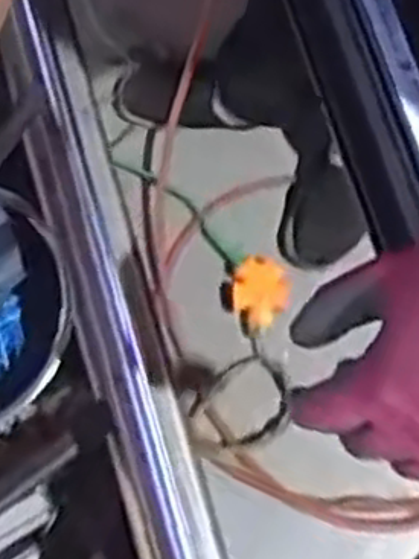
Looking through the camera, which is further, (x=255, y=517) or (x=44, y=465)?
(x=255, y=517)

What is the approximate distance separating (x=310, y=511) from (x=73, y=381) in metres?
0.662

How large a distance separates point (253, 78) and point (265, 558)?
0.667 meters

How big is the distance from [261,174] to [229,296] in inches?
8.21

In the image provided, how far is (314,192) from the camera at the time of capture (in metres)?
1.494

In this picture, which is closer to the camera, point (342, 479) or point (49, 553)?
point (49, 553)

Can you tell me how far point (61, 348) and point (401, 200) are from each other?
36.3 cm

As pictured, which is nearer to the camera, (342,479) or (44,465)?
(44,465)

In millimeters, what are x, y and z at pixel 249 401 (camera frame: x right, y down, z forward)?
(57, 177, 1473)

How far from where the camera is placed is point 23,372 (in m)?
0.885

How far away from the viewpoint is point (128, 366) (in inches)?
27.43

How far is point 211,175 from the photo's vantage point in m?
1.504

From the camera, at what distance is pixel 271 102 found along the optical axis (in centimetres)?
136.3

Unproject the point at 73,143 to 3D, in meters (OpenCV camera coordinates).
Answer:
(-0.101, -0.101, 0.723)

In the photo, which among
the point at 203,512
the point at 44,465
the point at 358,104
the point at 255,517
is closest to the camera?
the point at 358,104

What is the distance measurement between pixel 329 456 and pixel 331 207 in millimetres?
363

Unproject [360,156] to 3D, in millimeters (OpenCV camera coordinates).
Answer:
(89, -73, 579)

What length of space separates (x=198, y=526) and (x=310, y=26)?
1.154 feet

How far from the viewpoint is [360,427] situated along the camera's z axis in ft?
1.608

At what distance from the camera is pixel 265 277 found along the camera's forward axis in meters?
1.499

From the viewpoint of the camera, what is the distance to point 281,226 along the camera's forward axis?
1522 mm

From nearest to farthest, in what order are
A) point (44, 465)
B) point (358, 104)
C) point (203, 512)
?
point (358, 104) → point (203, 512) → point (44, 465)

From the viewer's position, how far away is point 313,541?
1.438m
